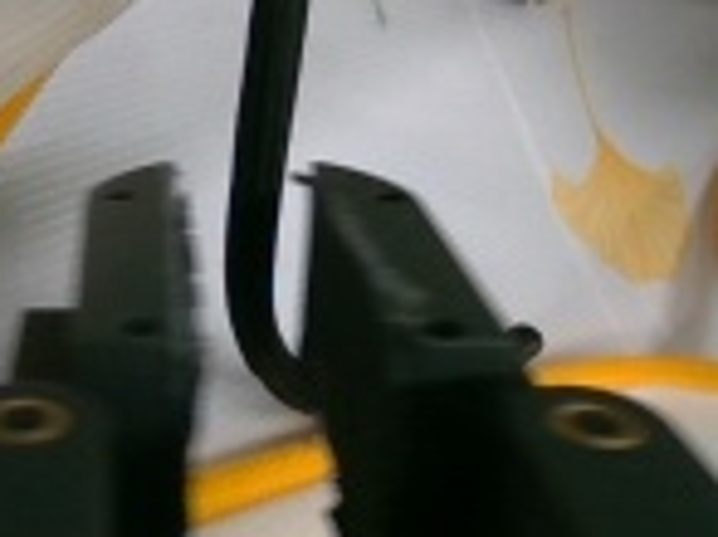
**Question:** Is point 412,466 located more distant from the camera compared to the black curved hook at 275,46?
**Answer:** no

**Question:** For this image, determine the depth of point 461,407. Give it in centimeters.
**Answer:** 7.8 cm

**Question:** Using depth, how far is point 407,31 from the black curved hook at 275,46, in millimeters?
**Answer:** 66 mm

